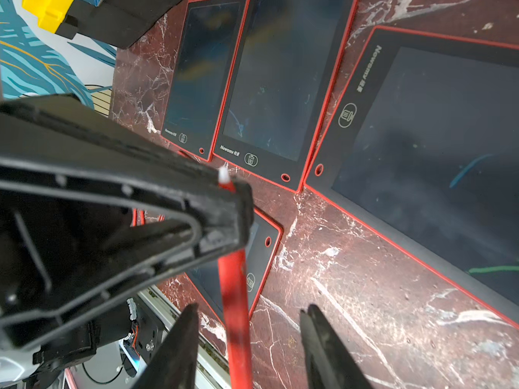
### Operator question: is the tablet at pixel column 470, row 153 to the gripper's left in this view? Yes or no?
No.

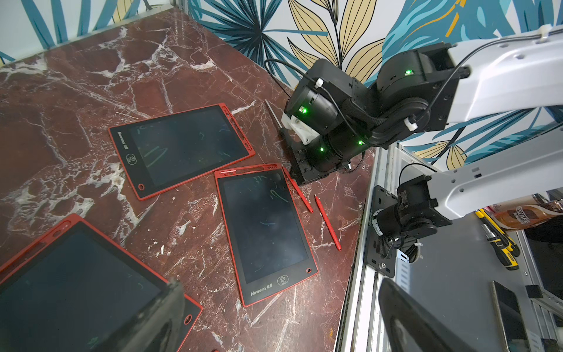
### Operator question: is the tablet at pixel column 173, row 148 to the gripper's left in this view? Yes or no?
Yes.

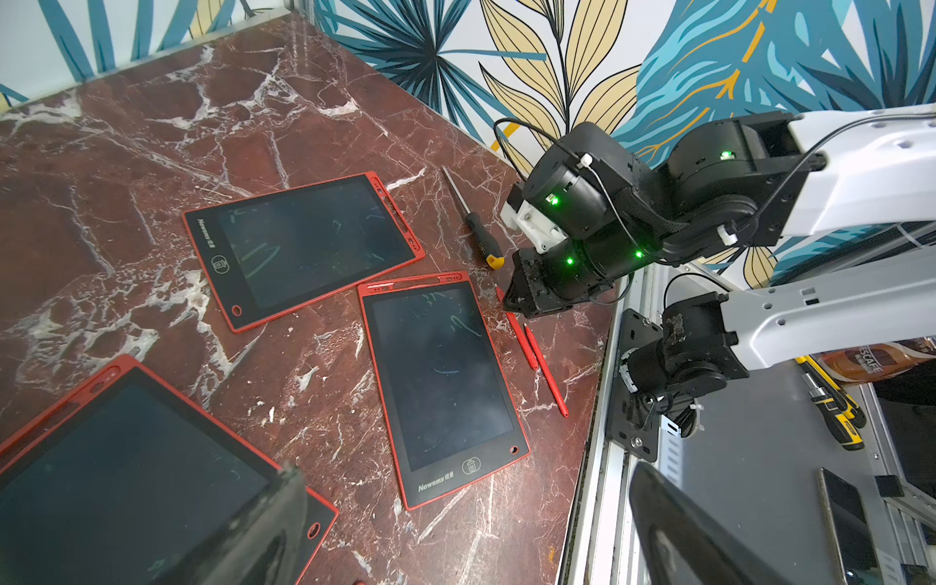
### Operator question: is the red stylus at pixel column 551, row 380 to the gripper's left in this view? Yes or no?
No.

